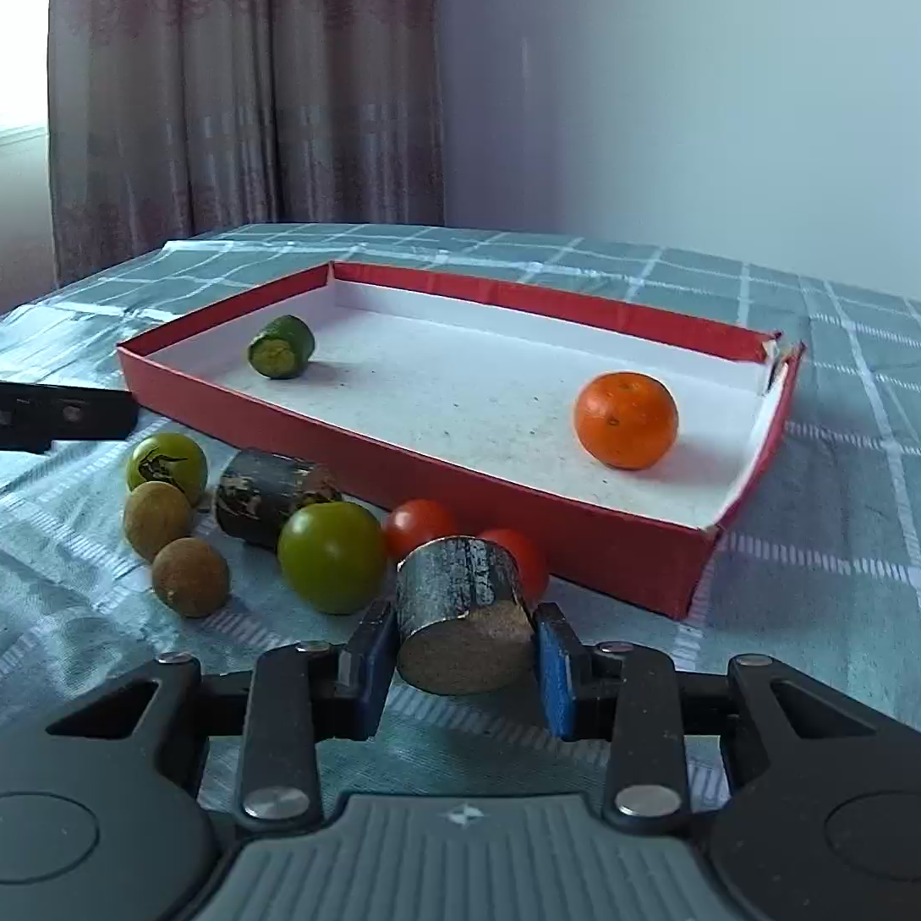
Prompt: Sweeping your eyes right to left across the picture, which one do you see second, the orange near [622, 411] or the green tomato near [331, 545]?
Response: the green tomato

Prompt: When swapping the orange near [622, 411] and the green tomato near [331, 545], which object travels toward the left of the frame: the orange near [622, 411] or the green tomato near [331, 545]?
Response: the orange

